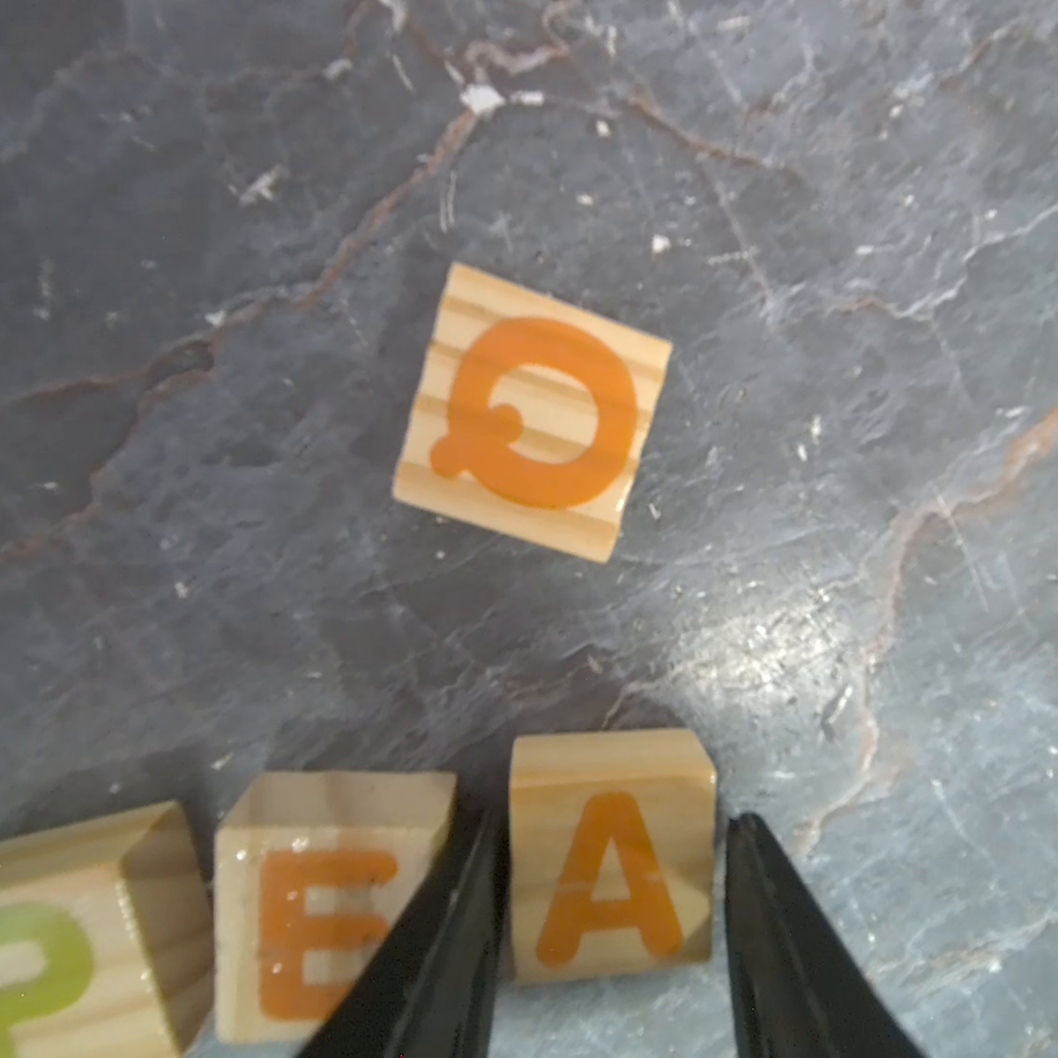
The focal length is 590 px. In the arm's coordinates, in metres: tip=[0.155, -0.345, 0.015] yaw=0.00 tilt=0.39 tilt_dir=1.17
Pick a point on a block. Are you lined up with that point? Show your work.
Block: at (611, 871)
Where the gripper would land: (609, 848)
Error right in the picture ~ -0.001 m
Error up in the picture ~ 0.004 m
Picture right, in the arm's axes = (cos(yaw), sin(yaw)) = (cos(0.00), sin(0.00)) = (1.000, 0.000)
Picture up, in the arm's axes = (-sin(yaw), cos(yaw)) = (0.000, 1.000)
Move = error right * picture right + error up * picture up = -0.001 * (1.000, 0.000) + 0.004 * (0.000, 1.000) = (-0.001, 0.004) m
New position = tip + move = (0.155, -0.345) + (-0.001, 0.004) = (0.154, -0.341) m
Length of the move = sqrt((-0.001)**2 + 0.004**2) = 0.004 m
Lined up (within 0.02 m)? 0.004 < 0.02, so yes
